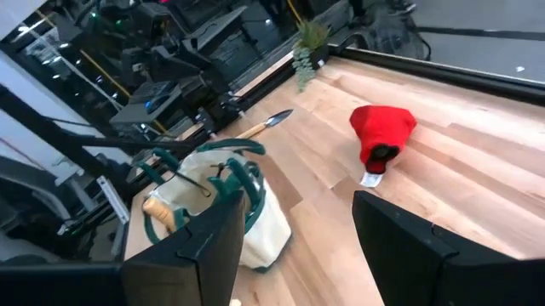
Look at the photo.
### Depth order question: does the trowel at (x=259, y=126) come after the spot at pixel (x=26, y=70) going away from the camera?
No.

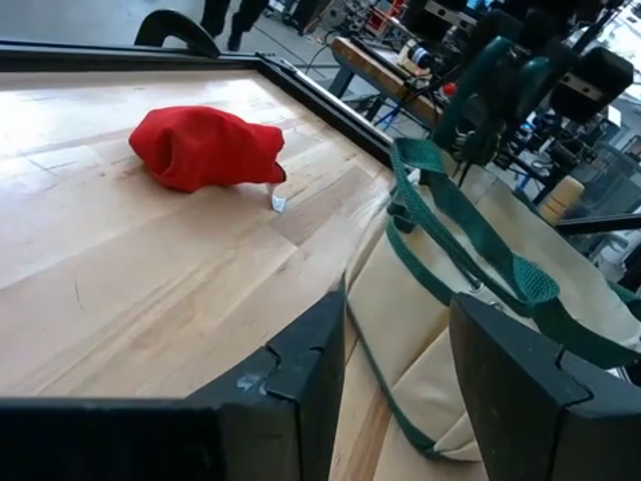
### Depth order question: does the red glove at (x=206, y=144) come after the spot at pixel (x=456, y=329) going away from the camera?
Yes.

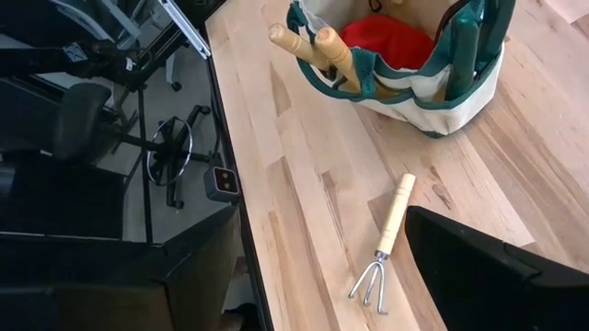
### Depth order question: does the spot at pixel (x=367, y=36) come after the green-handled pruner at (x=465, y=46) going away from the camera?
Yes.

